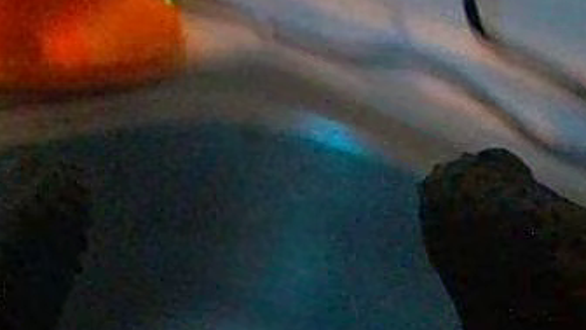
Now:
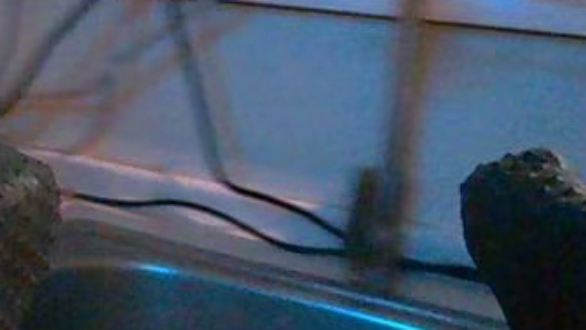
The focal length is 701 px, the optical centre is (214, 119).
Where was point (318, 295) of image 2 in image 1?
out of view
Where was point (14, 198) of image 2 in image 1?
on the gripper
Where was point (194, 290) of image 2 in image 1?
[398, 184]
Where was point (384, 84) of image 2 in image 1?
out of view
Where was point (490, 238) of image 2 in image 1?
on the gripper
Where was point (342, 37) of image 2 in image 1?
out of view
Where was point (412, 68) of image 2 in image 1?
out of view
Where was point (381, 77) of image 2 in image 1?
out of view
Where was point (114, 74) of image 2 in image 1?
out of view
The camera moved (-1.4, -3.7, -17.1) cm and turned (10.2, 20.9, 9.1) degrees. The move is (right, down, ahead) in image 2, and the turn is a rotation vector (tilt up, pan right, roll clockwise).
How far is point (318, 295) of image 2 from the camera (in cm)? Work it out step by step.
Match in image 1: out of view, so can't triangulate
Estimated depth ≈ 51.3 cm
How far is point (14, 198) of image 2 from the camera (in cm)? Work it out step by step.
Match in image 1: it moves with the camera, so can't triangulate
Estimated depth ≈ 8.7 cm
